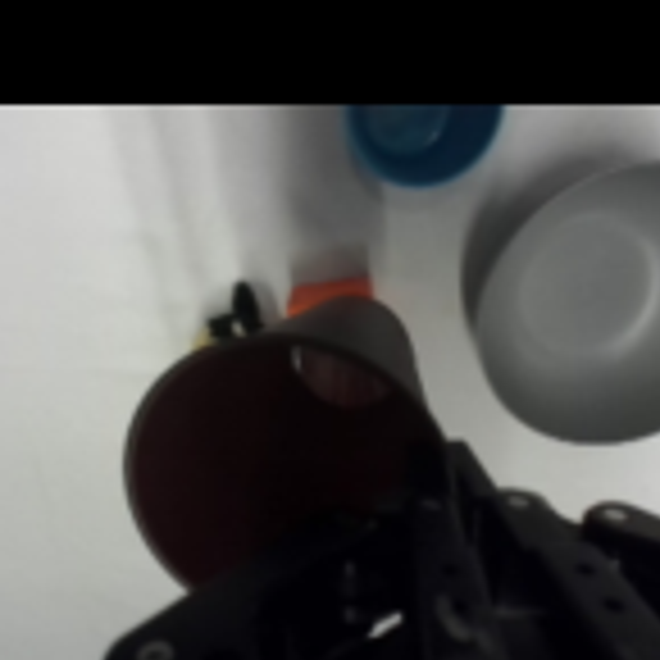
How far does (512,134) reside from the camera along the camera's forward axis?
1.174 ft

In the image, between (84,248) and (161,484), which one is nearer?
(161,484)

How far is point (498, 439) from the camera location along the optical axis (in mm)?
416

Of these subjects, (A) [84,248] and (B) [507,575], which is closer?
(B) [507,575]

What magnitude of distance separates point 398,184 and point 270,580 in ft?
0.786

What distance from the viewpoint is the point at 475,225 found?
1.225 feet

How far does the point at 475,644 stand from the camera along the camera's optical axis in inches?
2.72

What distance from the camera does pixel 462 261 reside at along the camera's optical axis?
0.380 metres

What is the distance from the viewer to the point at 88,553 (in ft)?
1.503

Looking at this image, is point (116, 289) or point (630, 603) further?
point (116, 289)

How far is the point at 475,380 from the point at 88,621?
0.404 meters

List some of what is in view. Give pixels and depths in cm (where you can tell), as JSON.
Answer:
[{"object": "grey bowl", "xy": [621, 298], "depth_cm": 37.8}, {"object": "brown cup", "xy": [257, 452]}]

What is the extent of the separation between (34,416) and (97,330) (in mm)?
91

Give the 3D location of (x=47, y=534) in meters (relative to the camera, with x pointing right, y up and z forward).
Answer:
(-0.237, -0.173, 0.454)

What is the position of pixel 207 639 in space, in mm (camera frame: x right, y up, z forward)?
(-19, -47, 80)

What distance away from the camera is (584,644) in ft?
0.245

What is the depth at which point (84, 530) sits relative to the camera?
45.1 centimetres

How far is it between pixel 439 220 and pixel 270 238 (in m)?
0.113
